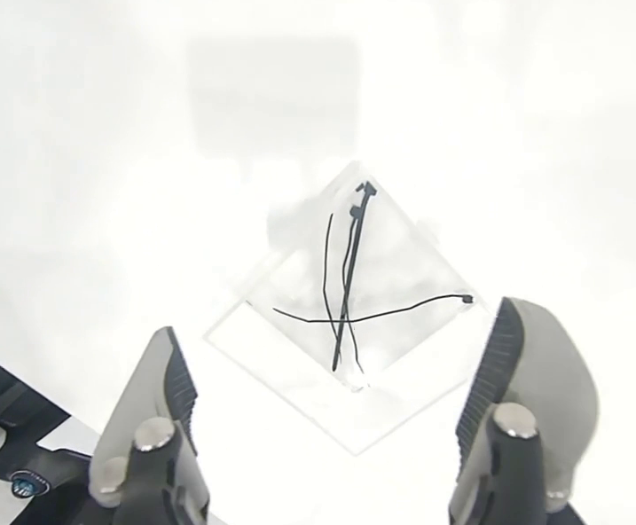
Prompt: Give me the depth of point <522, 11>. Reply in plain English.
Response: That's 15.3 centimetres.

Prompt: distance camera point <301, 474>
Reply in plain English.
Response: 23.8 centimetres, roughly.

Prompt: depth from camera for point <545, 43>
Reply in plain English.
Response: 15.5 centimetres from the camera.

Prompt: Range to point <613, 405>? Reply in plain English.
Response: Maybe 20.2 centimetres.

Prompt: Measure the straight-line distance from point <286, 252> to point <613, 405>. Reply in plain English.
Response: Straight line: 19.6 centimetres.

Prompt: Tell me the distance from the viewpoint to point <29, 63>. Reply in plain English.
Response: Maybe 17.3 centimetres.

